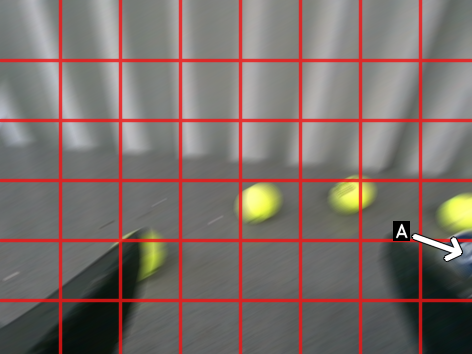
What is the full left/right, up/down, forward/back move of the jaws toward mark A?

Approximately 288 mm right, 206 mm down and 210 mm forward.

